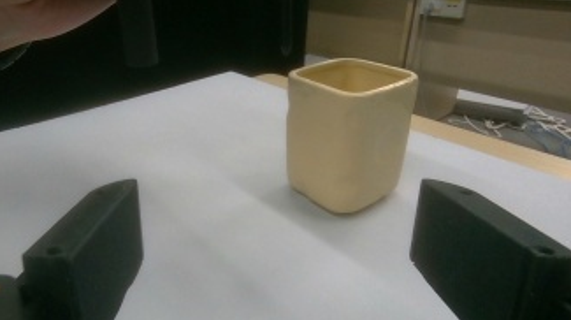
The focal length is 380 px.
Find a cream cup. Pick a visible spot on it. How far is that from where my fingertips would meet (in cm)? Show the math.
Where the fingertips would meet: at (272, 197), depth: about 11.2 cm
Cream cup: at (350, 132), depth: about 28.3 cm
Ahead = object depth - fingertip depth = 28.3 - 11.2 = 17.1 cm
Right of the fingertips: about 7.2 cm
Down from the fingertips: about -3.8 cm
Distance = sqrt(ahead^2 + right^2 + down^2) = sqrt(17.1^2 + 7.2^2 + (-3.8)^2) = 18.9 cm
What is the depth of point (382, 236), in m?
0.304
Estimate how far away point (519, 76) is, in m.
1.356
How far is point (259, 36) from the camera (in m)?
1.217
